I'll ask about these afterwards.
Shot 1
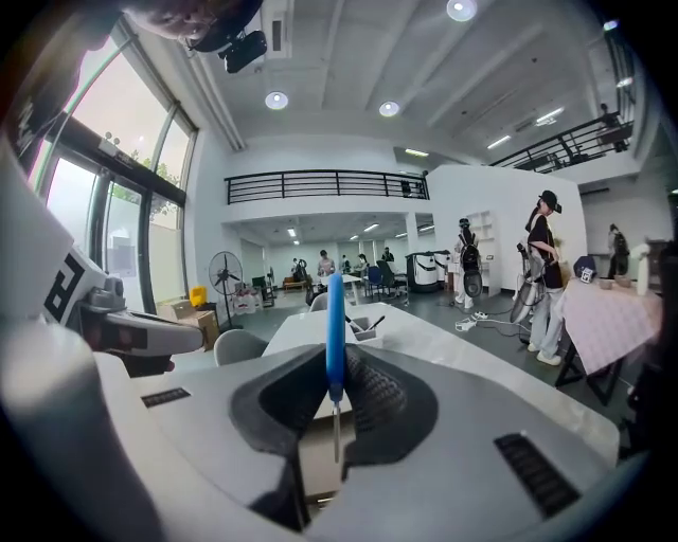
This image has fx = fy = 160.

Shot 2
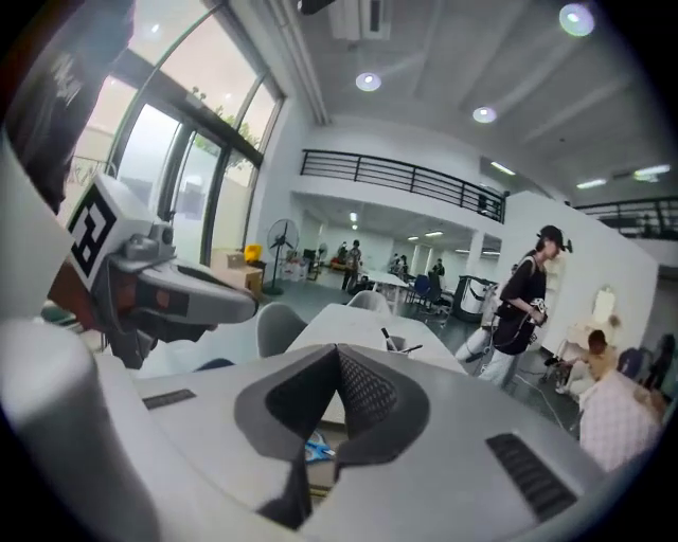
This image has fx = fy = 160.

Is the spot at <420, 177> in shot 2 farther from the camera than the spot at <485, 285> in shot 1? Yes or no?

yes

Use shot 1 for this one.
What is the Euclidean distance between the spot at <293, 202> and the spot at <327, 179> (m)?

roughly 1.12 m

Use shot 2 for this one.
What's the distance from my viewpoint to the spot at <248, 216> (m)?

roughly 2.83 m

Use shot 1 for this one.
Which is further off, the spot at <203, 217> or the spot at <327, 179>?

the spot at <327, 179>

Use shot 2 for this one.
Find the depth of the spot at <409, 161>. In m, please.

roughly 3.39 m

